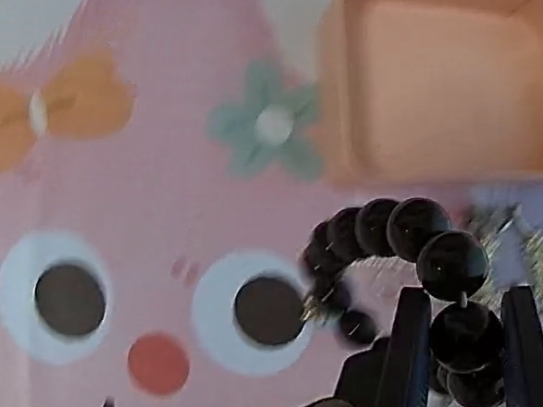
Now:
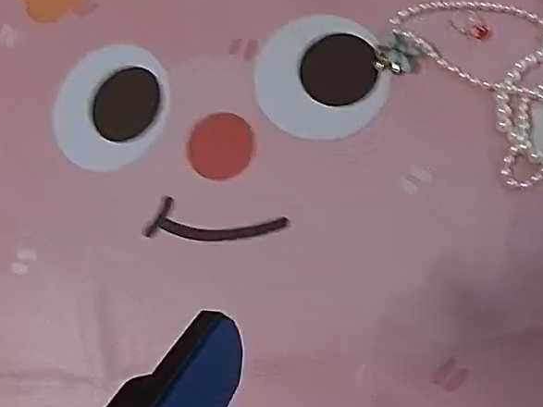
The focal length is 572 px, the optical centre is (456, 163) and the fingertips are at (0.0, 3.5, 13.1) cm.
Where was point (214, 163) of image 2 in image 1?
[151, 379]
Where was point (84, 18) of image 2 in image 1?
[27, 186]
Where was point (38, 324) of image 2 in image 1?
out of view
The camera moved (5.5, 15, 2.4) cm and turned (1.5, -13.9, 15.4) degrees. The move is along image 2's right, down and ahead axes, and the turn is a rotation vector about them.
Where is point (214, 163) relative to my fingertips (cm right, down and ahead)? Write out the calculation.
Match in image 1: (151, 379)
Lens distortion: too large to triangulate
Estimated depth ~ 25.2 cm
Right of the camera ~ -11.4 cm
Down from the camera ~ 0.0 cm
Offset = (right, down, depth) - fingertips = (-11.4, 0.0, 25.2) - (0.0, 3.5, 13.1) = (-11.4, -3.5, 12.1) cm
Is that point where the fingertips would close? no
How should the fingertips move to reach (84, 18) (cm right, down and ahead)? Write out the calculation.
Match in image 1: (27, 186)
Lens distortion: too large to triangulate
Estimated depth ~ 26.0 cm
Right of the camera ~ -20.6 cm
Down from the camera ~ -8.0 cm
Offset = (right, down, depth) - fingertips = (-20.6, -8.0, 26.0) - (0.0, 3.5, 13.1) = (-20.6, -11.5, 12.9) cm
Is that point where the fingertips would close? no
